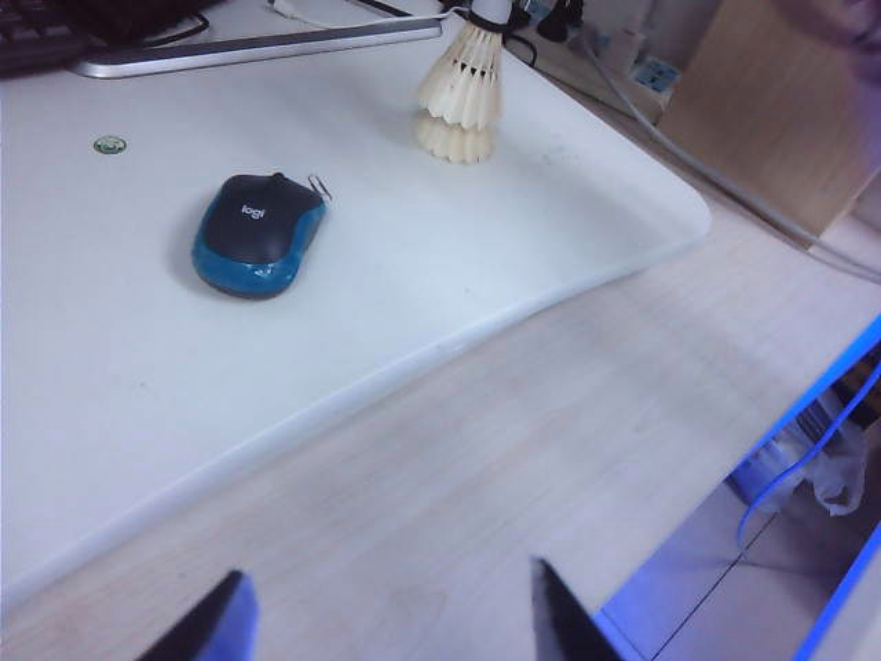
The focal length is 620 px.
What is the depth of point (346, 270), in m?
0.369
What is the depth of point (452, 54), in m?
0.430
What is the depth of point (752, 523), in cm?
133.0
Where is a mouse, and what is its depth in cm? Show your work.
Position in the image: (258, 226)
Endpoints: (207, 211), (303, 256)
Apparent size = √((303 - 207)² + (256 - 211)²) = 106 px
Actual size ≈ 5.4 cm
Distance = focal length · actual size / apparent size = 620 · 5.4 / 106 = 31.6 cm
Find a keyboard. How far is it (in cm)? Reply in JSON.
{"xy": [37, 37], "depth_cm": 39.9}
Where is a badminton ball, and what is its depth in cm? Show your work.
Position in the image: (460, 92)
Endpoints: (427, 75), (498, 83)
Apparent size = √((498 - 427)² + (83 - 75)²) = 71 px
Actual size ≈ 5.0 cm
Distance = focal length · actual size / apparent size = 620 · 5.0 / 71 = 43.7 cm
